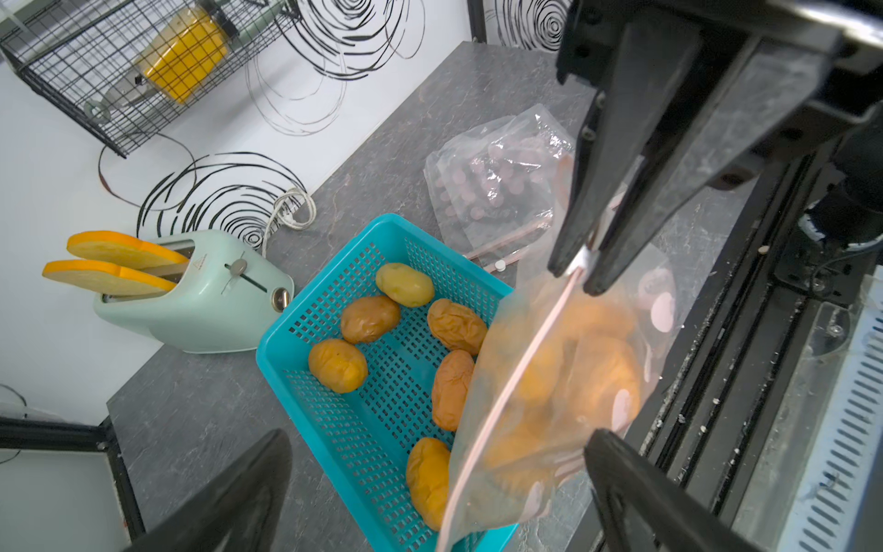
Is the yellow-orange potato at <372, 315> more than 40 mm wide?
(A) No
(B) Yes
Answer:
B
camera frame: the location of the teal basket at <360, 430> relative to the yellow-orange potato at <372, 315>, as left/right, up/down, forward/back distances?
(A) left by 7 mm; down by 134 mm; back by 41 mm
(B) left by 7 mm; up by 134 mm; back by 41 mm
Answer:
A
